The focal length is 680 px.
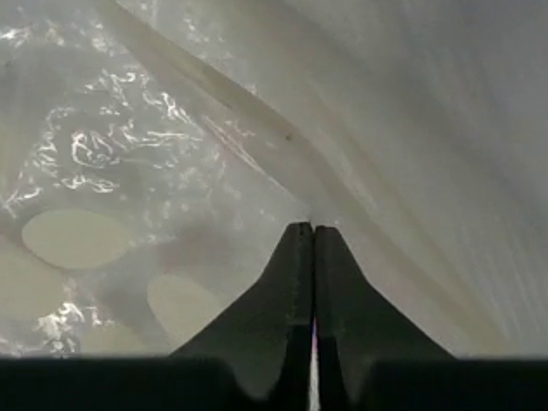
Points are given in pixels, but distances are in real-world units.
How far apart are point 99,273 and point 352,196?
91 millimetres

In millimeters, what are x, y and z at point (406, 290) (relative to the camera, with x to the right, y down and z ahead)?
(41, 26, 210)

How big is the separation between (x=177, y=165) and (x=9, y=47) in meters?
0.054

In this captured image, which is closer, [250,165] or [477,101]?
[477,101]

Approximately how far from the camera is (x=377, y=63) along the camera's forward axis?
0.168 metres

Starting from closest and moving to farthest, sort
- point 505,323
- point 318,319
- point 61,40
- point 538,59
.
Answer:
1. point 318,319
2. point 538,59
3. point 61,40
4. point 505,323

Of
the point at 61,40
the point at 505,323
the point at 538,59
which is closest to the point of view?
the point at 538,59

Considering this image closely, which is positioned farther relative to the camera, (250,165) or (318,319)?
(250,165)

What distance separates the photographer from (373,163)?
18.6 centimetres

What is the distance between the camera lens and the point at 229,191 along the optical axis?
19.7 cm

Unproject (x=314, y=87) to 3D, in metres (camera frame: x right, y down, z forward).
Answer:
(0.011, -0.031, 0.176)

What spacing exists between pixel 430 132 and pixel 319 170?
3.3 centimetres

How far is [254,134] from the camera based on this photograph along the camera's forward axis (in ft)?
0.611

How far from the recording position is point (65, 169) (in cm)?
20.2

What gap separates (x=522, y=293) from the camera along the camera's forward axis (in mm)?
202

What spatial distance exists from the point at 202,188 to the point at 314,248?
0.250 ft

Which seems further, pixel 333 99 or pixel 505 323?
pixel 505 323

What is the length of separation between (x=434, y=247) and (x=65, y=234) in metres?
0.115

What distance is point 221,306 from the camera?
0.735ft

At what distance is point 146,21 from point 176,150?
0.121 feet

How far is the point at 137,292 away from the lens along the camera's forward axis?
23.1 centimetres

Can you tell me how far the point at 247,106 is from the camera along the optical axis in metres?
0.182

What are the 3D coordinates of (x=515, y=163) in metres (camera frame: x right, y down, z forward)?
(0.064, -0.011, 0.177)
